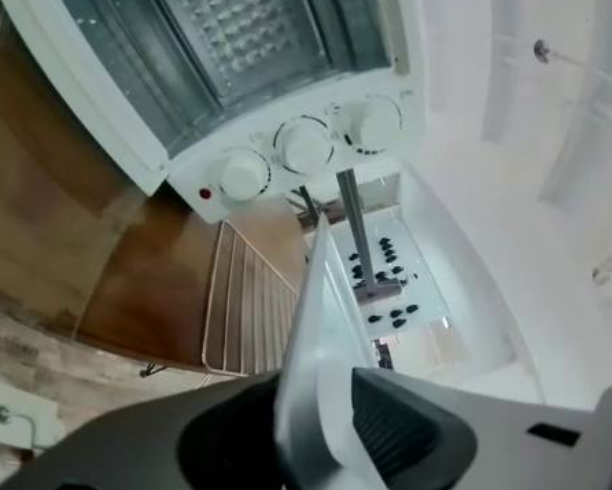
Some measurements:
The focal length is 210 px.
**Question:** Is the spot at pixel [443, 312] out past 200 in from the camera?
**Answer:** No.

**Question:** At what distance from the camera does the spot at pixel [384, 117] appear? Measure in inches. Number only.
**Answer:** 5.8

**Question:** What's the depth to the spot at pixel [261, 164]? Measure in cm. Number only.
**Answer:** 18.1

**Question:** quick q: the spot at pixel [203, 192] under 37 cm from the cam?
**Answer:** Yes.

